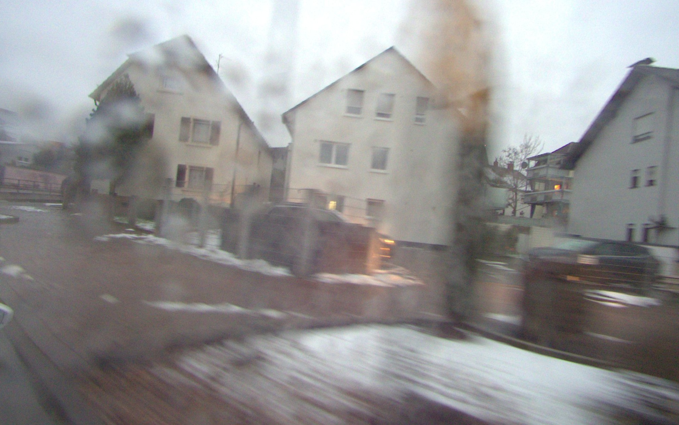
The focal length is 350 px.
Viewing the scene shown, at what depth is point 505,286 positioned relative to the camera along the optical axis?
10.1m

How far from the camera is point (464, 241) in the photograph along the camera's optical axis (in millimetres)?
4405

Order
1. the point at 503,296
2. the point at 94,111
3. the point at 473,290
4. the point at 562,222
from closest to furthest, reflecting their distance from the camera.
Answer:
1. the point at 473,290
2. the point at 503,296
3. the point at 94,111
4. the point at 562,222

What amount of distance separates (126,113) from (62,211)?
555 cm

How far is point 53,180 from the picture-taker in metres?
44.1

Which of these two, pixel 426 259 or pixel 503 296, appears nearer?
pixel 426 259

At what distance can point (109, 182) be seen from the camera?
1988 centimetres

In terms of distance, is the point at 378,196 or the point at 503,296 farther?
the point at 378,196

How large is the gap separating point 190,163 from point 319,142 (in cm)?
746

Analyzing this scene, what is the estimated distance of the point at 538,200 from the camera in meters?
38.6

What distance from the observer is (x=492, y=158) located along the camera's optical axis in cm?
445

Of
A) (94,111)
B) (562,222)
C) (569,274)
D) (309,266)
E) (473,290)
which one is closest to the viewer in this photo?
(473,290)

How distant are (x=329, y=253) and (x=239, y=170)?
50.3 ft

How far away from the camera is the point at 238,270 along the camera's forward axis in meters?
7.74

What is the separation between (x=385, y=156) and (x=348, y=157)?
6.98ft

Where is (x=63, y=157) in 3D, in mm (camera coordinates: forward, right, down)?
(48818, -38784, -8635)

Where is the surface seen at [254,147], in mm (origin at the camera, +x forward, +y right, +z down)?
(24647, -6110, -5045)

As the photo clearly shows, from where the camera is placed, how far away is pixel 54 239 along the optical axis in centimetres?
879

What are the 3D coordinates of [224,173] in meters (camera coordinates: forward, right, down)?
(20.06, -6.69, -2.67)

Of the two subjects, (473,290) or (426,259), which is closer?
(426,259)

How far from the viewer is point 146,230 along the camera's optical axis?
479 inches

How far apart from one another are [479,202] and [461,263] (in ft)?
2.55

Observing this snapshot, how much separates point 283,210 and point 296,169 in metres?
12.3
